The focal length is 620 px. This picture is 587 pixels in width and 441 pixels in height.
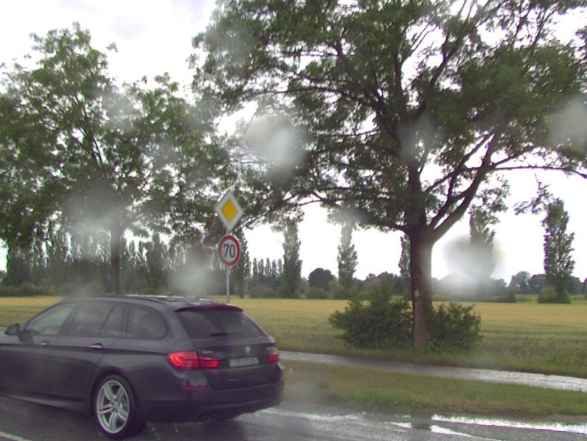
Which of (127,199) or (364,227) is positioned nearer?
(364,227)

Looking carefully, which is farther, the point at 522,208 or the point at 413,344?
the point at 522,208

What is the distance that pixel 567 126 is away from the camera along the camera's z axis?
11.9 m

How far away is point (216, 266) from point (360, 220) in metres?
6.77

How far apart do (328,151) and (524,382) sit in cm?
903

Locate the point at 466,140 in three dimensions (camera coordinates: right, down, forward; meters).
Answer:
(3.80, -1.70, 14.27)

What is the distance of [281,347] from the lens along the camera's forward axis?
5194mm

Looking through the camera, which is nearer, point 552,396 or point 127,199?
point 552,396

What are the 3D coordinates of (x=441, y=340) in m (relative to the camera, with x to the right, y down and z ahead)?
(3.98, 3.16, 16.76)

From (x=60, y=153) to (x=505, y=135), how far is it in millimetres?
21452

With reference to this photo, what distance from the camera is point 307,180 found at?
2008cm

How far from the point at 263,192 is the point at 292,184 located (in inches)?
98.5

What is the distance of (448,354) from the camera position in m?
15.9

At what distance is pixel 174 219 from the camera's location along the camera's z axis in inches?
1013

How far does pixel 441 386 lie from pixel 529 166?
8.59 metres

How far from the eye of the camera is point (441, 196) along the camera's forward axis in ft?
55.7

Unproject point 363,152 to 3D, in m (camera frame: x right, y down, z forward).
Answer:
(1.81, -1.71, 16.74)

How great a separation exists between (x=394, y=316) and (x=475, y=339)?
2.27 metres

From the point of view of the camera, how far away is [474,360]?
14679mm

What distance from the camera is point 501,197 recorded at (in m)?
22.5

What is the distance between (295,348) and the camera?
16.7 feet

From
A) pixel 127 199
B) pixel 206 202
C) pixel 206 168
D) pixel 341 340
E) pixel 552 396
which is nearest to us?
pixel 341 340

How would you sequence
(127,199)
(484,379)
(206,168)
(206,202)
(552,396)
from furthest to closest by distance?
(206,202)
(127,199)
(206,168)
(484,379)
(552,396)
